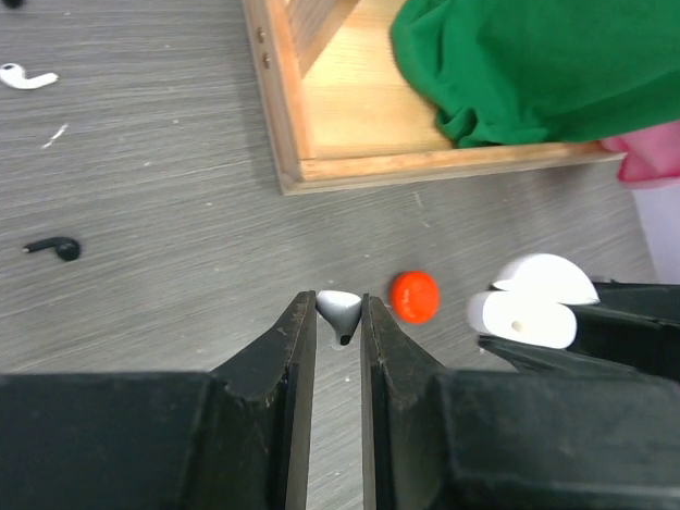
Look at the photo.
- Please tell me whether point (128,57) or point (452,271) is farther from the camera.
- Point (452,271)
- Please tell me whether point (334,275) or point (600,145) is farther from the camera.
- Point (600,145)
- Please tell me whether point (491,335) or point (660,86) is farther from the camera.
- Point (660,86)
- what is distance of point (383,255) to the camera
- Approximately 405 mm
